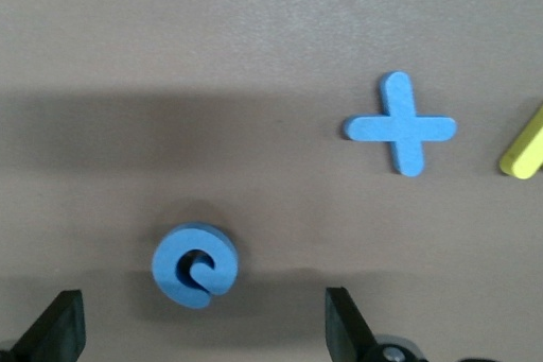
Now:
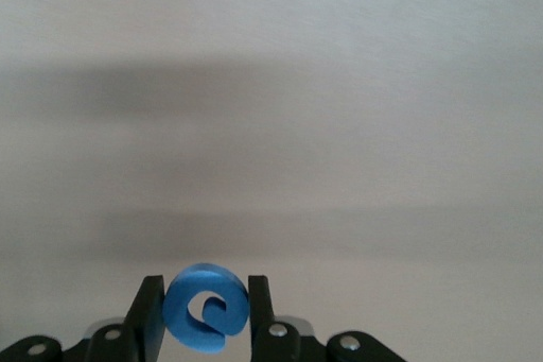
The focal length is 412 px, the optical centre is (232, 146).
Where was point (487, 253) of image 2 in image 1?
[231, 157]
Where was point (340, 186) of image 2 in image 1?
[0, 39]
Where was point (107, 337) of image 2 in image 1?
on the gripper
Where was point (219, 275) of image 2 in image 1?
moved
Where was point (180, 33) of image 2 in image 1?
out of view
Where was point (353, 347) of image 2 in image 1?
on the gripper
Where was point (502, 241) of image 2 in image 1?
[251, 138]
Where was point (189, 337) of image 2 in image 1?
moved
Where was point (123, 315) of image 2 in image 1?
on the gripper
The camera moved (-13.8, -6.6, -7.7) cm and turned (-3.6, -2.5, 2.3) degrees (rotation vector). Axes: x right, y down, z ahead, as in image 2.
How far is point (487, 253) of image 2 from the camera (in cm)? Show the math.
Same point in image 1: (231, 157)
Lens distortion: small
Corrected for the turn = (231, 157) rotated by (3.6, 2.5, -2.3) degrees = (249, 131)
Parallax in x = 249 - 487 = -238 px
Pixels from centre = 249 - 232 = 17 px
Depth = (focal length * move right - pixels from centre * move ahead) / parallax = (412 * (-13.8) - 17 * (-7.7)) / (-238) = (-5685.6 - (-130.9)) / (-238) = -5554.7 / (-238) = 23.3 cm
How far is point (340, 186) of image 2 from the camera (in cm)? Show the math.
Same point in image 1: (0, 39)
Lens distortion: small
Corrected for the turn = (0, 39) rotated by (3.6, 2.5, -2.3) degrees = (15, 23)
Parallax in x = 15 - 340 = -325 px
Pixels from centre = 15 - 232 = -217 px
Depth = (focal length * move right - pixels from centre * move ahead) / parallax = (412 * (-13.8) - (-217) * (-7.7)) / (-325) = (-5685.6 - 1670.9) / (-325) = -7356.5 / (-325) = 22.6 cm
